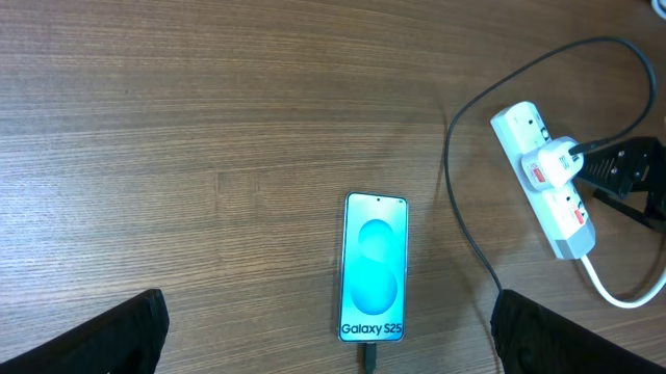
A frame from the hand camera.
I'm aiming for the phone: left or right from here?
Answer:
That's right.
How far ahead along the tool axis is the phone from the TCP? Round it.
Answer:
That'd be 7 inches.
